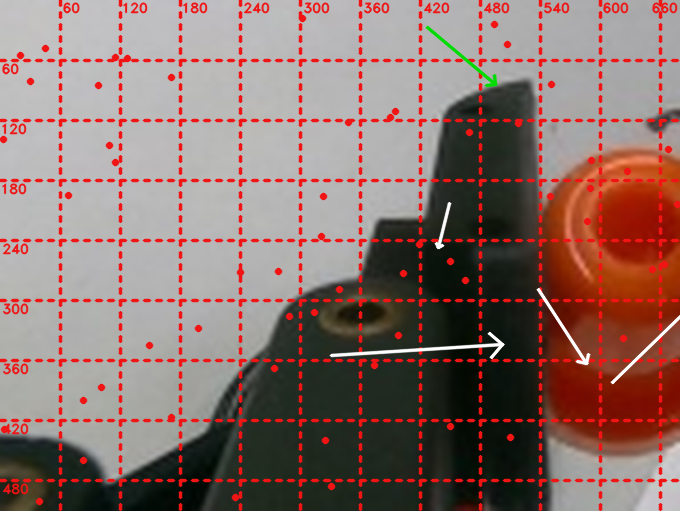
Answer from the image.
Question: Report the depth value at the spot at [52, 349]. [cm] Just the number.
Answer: 23.9

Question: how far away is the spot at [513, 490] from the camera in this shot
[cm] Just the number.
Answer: 8.0

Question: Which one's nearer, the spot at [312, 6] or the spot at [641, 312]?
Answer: spot at [641, 312]

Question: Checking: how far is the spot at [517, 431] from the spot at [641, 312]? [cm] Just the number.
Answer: 2.1

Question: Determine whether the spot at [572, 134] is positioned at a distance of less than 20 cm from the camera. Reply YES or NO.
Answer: NO

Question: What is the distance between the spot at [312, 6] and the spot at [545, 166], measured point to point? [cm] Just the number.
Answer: 9.6

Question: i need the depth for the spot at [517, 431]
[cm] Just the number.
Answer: 7.8

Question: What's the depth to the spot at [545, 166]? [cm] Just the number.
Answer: 27.3

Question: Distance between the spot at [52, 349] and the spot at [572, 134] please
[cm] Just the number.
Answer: 14.7

